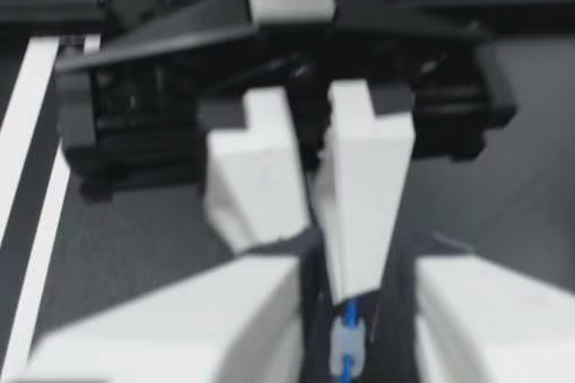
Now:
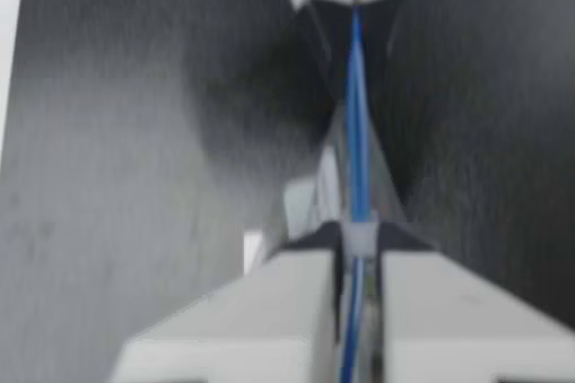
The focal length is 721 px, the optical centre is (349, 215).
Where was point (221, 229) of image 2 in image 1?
out of view
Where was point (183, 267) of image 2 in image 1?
out of view
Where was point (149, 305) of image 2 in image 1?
out of view
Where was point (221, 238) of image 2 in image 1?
out of view
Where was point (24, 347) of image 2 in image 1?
out of view
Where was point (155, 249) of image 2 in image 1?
out of view
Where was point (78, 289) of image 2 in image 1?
out of view
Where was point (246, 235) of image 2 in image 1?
out of view
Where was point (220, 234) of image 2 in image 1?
out of view
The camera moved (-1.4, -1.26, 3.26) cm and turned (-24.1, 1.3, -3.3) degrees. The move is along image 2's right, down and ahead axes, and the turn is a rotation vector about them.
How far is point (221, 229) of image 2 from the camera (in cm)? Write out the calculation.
In image 1: out of view, so can't triangulate
Estimated depth ≈ 29.1 cm
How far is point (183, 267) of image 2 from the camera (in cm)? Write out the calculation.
In image 1: out of view, so can't triangulate
Estimated depth ≈ 28.7 cm
